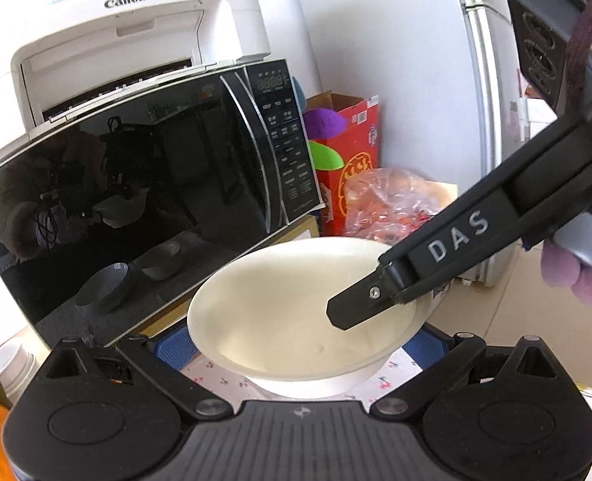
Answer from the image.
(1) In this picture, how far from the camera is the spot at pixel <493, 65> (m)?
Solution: Roughly 0.479 meters from the viewpoint.
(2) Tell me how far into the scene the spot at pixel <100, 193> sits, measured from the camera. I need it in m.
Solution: Close to 0.276 meters.
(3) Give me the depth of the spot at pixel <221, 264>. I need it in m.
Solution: Maybe 0.398 meters.
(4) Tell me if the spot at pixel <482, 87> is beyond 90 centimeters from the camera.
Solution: no
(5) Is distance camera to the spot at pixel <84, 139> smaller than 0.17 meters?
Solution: no
